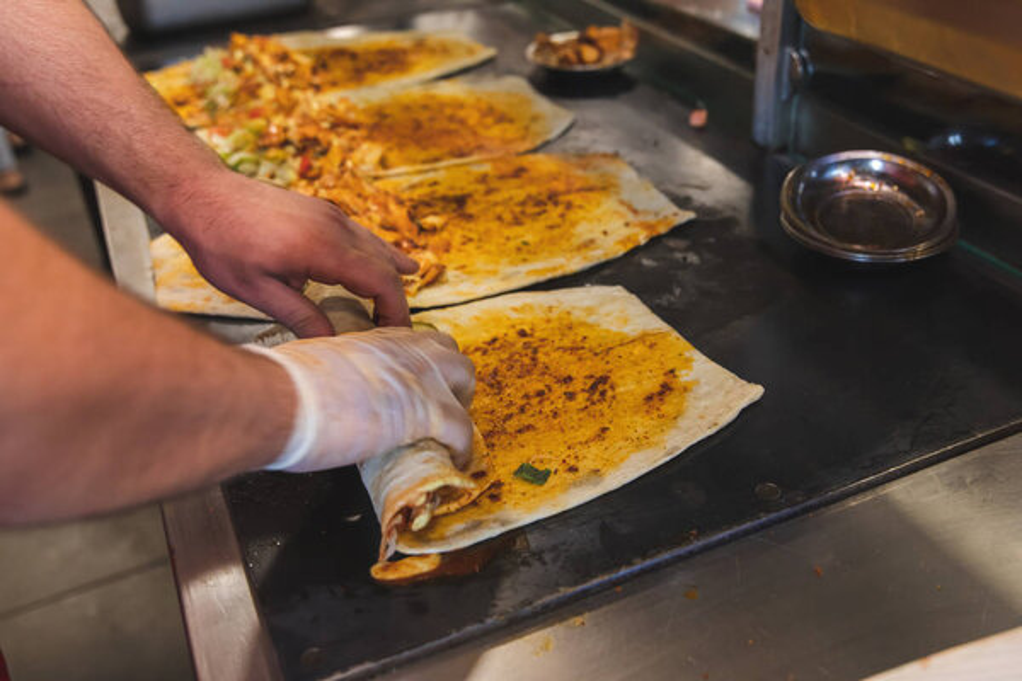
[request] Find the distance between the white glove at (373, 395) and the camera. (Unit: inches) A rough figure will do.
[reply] Its depth is about 26in.
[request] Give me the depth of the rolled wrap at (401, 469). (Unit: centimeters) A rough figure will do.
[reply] Its depth is about 68cm.
